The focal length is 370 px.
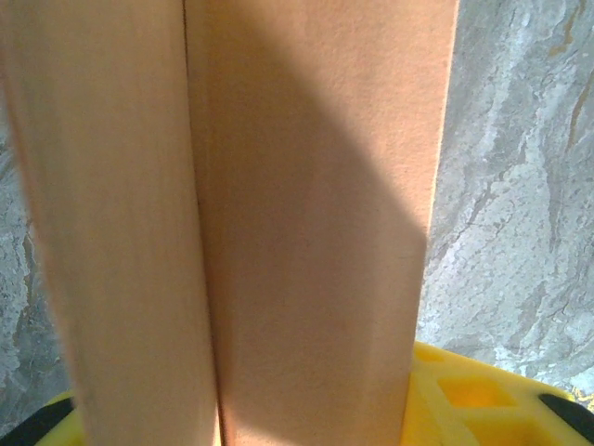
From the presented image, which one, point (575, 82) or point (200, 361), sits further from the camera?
point (575, 82)

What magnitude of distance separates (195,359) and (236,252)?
20 millimetres

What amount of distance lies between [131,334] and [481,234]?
161 mm

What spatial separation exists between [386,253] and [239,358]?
0.113ft

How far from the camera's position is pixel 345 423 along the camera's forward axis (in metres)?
0.075

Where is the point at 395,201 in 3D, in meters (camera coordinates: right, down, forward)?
(0.016, -0.004, 0.061)

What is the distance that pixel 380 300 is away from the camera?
6.6cm

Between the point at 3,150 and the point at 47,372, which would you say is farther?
the point at 47,372

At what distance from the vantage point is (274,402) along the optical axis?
2.90 inches

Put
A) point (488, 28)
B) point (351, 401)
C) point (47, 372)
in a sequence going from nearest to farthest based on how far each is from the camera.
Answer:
point (351, 401) → point (488, 28) → point (47, 372)

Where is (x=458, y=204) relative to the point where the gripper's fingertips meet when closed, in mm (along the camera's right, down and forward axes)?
(70, -44, 72)

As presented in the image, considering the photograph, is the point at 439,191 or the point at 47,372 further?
the point at 47,372

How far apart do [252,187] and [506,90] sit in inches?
5.63

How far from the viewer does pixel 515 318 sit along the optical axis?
17.5 centimetres

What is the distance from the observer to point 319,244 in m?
0.063

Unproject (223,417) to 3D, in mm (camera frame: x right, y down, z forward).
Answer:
(-16, 40, 75)

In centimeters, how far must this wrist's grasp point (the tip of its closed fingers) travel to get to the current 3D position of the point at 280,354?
2.6

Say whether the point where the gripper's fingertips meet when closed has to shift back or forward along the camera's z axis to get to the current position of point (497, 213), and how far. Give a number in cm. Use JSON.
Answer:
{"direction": "forward", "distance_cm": 7.2}

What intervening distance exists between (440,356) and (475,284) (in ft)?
0.357

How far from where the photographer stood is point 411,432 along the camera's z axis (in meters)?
0.066

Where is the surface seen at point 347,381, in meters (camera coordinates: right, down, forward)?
(0.009, 0.031, 0.072)

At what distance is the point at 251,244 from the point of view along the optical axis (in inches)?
2.49

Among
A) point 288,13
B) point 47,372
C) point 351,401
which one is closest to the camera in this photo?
point 288,13

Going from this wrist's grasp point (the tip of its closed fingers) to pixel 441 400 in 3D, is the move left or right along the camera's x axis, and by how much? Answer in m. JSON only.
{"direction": "right", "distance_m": 0.022}

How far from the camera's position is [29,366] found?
0.196 m

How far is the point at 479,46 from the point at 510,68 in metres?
0.016

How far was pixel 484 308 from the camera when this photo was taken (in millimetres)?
175
